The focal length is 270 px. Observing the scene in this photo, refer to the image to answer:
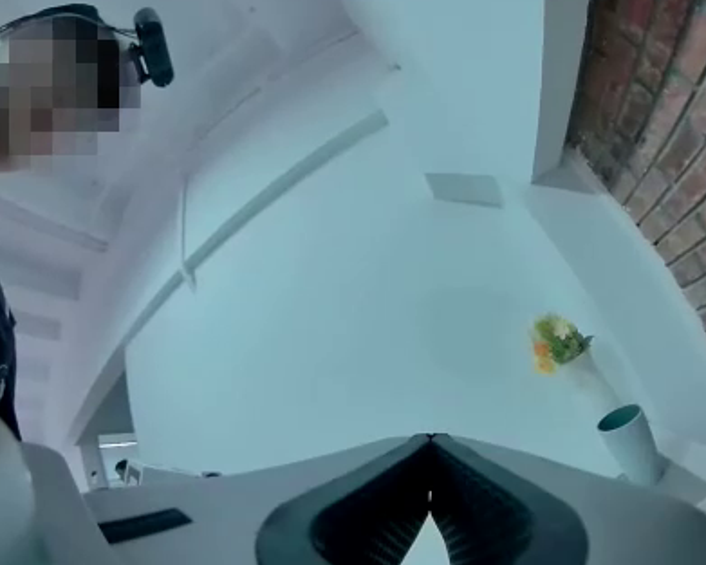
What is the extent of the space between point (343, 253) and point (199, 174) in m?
1.298

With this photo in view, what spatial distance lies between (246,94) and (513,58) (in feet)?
6.213

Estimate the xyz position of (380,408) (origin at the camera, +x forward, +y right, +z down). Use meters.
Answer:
(0.749, 0.065, 0.366)

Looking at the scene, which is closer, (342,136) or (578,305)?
(578,305)

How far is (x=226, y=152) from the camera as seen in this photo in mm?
1556

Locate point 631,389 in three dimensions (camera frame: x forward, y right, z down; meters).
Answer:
(0.345, 0.553, 0.225)

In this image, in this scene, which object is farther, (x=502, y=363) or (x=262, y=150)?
(x=262, y=150)

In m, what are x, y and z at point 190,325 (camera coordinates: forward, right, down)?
(1.338, -0.814, 0.203)

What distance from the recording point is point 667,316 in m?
0.322

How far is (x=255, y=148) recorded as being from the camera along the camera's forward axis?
1.400m

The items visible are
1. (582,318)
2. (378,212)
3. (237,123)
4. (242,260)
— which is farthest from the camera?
(237,123)

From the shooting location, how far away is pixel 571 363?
0.417m

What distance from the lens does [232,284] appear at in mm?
1237

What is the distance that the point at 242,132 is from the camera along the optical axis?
1.537 m

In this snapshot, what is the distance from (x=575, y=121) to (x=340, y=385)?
966mm

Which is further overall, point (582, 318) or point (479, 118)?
point (479, 118)

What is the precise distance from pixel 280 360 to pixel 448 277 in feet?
2.136

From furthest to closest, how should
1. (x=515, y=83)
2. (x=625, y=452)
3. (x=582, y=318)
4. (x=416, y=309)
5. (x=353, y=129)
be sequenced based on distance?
(x=353, y=129), (x=416, y=309), (x=582, y=318), (x=515, y=83), (x=625, y=452)

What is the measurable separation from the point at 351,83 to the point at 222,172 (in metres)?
0.828

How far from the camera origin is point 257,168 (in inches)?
52.23

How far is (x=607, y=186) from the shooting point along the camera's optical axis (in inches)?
17.19

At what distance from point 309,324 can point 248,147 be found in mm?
1086

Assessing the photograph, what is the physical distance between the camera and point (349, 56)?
130.1 cm
